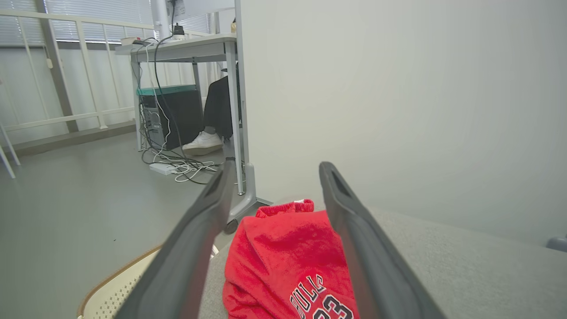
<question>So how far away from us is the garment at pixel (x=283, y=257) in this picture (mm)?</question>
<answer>259 mm.</answer>
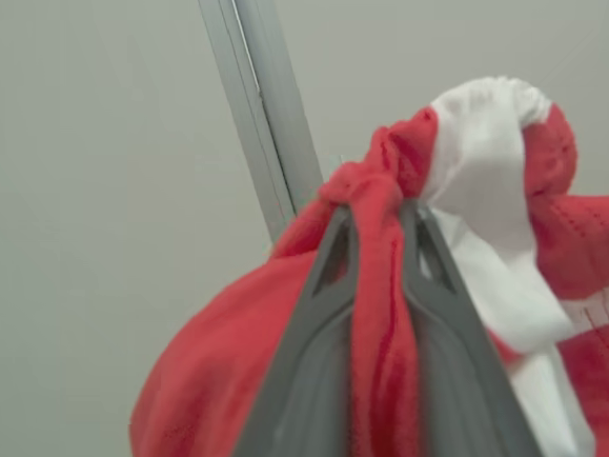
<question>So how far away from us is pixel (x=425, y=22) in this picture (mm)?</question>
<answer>501 mm.</answer>
